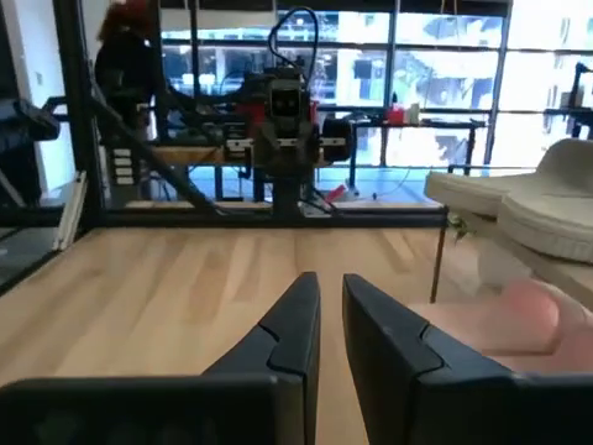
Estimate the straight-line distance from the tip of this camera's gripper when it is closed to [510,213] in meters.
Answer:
0.210

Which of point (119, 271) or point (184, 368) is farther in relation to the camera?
point (119, 271)

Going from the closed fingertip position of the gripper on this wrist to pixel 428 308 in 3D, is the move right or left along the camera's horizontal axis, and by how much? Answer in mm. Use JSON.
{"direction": "right", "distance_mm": 133}

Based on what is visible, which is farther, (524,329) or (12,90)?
(12,90)

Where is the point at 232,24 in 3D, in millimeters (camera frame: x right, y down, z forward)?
(-602, -1881, 3816)

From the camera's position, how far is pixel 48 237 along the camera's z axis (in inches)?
28.21

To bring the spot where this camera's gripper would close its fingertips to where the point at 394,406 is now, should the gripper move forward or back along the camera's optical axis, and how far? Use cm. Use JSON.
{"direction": "back", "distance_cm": 3.8}

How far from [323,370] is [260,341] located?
333 mm

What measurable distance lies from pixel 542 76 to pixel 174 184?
460.6 cm

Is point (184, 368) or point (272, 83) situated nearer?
point (184, 368)

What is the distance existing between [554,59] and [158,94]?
407.6 cm

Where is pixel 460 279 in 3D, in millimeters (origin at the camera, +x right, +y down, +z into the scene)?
(231, 81, 564)

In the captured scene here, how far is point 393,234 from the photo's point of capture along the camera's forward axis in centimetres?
76.1

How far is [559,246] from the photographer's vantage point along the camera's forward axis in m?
0.242

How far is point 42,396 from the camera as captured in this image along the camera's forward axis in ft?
0.114

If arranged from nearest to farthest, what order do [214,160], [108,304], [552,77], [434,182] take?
[434,182], [108,304], [214,160], [552,77]

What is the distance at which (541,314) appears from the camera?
40.2 cm

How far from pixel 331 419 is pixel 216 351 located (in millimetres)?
132

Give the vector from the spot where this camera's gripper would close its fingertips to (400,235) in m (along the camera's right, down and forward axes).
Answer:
(0.184, 0.006, 0.645)

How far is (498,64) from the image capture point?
4.125 metres

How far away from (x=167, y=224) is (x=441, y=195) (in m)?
0.571

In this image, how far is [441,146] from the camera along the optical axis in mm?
4272

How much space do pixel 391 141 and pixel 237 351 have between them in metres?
4.424

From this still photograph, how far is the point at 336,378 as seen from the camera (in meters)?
0.365

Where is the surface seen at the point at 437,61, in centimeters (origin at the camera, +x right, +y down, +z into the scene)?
(146.9, -167.2, 413.9)

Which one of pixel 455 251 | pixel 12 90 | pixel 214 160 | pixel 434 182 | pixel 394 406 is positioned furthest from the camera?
pixel 12 90

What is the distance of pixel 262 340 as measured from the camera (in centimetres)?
6.8
